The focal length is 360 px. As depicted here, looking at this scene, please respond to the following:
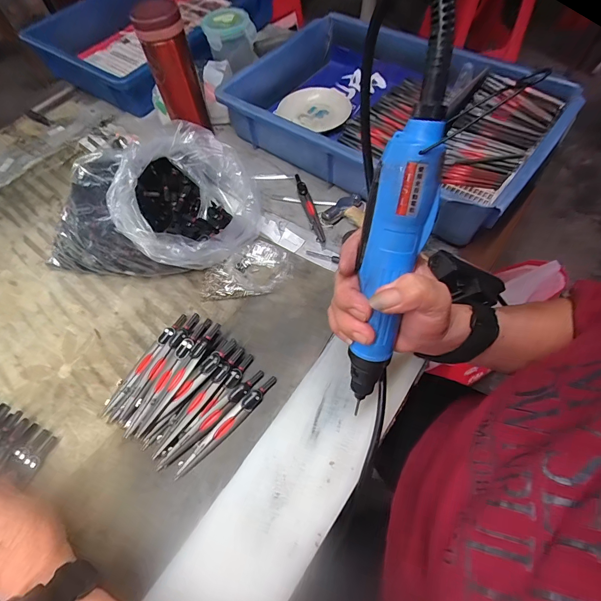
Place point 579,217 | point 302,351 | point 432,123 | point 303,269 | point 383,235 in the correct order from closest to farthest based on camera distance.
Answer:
point 432,123 → point 383,235 → point 302,351 → point 303,269 → point 579,217

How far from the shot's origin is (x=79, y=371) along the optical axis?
39.9 cm

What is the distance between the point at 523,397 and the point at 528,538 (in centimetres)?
9.8

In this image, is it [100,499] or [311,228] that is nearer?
[100,499]

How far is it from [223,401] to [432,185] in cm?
27.6

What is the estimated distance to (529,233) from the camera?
121.4cm

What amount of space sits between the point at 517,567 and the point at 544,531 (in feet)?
0.085

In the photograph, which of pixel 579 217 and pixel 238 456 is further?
pixel 579 217

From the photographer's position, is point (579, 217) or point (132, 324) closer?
point (132, 324)

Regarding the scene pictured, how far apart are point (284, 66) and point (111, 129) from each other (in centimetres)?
32.5

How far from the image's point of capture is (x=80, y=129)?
61.7cm

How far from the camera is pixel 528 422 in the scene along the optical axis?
260 millimetres

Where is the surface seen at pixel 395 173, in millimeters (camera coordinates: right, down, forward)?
(55, -74, 208)

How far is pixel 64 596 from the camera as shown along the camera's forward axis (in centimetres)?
23.3

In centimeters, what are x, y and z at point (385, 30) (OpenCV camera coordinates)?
(13.5, -43.0, 56.6)

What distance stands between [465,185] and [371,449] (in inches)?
14.77

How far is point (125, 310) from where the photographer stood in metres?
0.434

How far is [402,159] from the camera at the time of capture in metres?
0.205

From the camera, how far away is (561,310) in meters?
0.320

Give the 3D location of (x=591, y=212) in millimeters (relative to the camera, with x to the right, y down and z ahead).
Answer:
(998, -302, 1251)

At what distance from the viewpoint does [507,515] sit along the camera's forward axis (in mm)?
227

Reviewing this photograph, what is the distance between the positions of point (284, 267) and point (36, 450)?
326 millimetres

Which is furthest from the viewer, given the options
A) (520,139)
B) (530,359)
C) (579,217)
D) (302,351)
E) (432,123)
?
(579,217)
